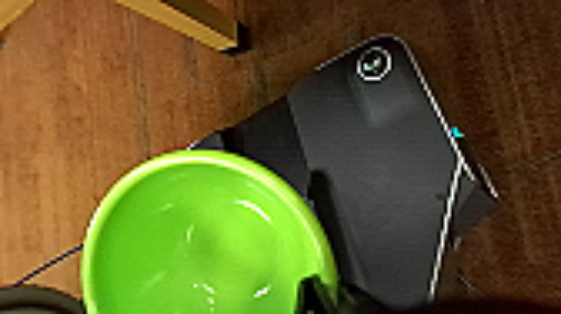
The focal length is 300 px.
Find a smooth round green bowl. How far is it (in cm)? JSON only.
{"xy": [205, 242], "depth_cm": 16.6}
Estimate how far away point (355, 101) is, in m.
0.509
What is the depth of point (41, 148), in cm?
168.7
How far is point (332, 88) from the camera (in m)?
0.535
